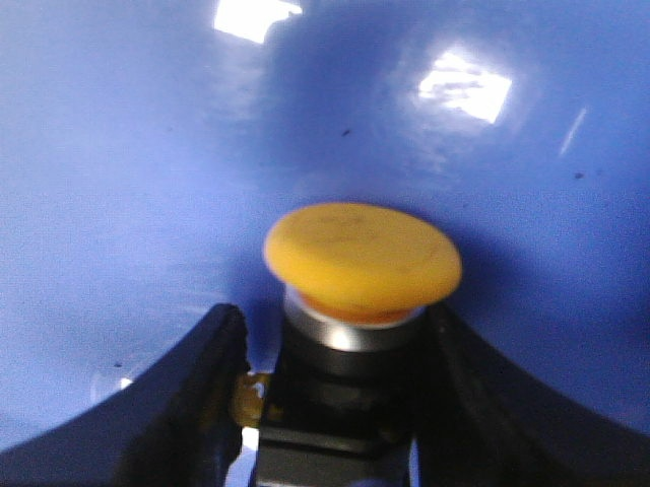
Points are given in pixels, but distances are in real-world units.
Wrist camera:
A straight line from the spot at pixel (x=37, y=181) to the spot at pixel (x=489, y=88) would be 102 mm long.
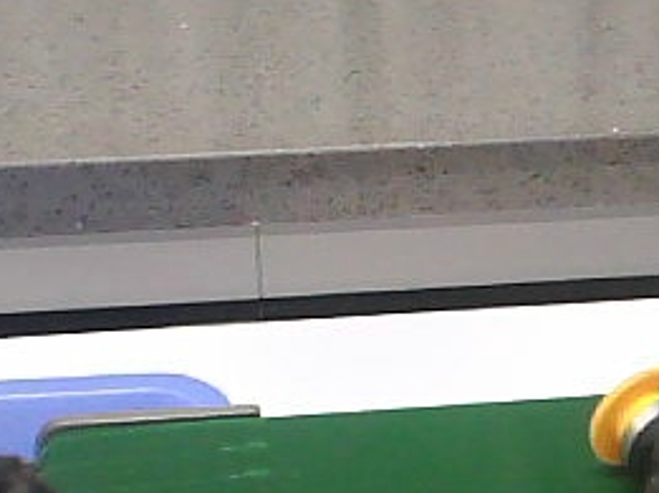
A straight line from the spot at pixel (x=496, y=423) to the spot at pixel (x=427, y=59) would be 310 mm long.
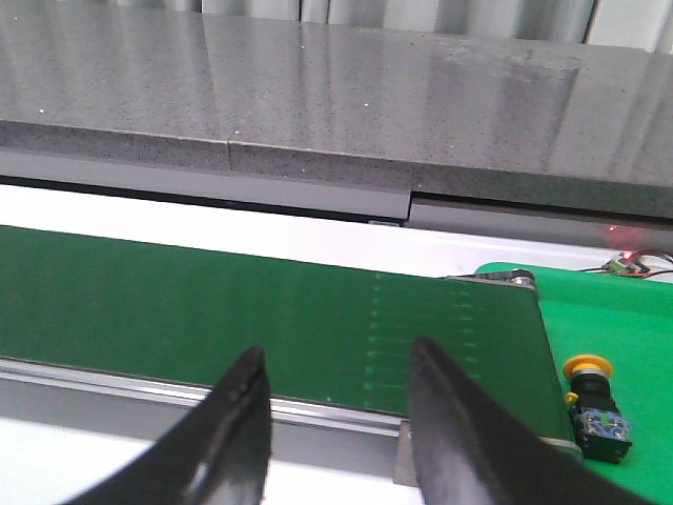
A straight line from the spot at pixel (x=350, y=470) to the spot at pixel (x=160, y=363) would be 159 mm long.
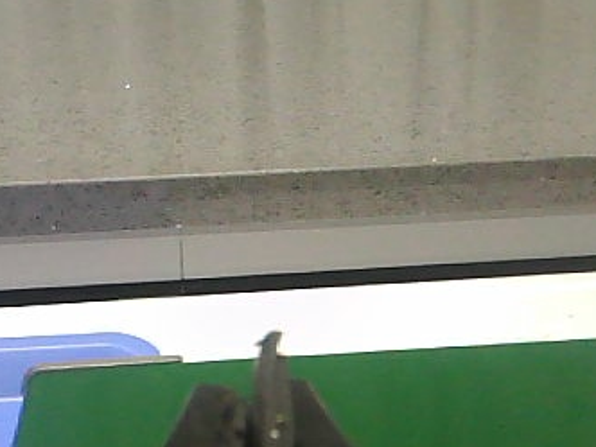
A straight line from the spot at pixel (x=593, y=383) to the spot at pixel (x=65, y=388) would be 254 mm long.
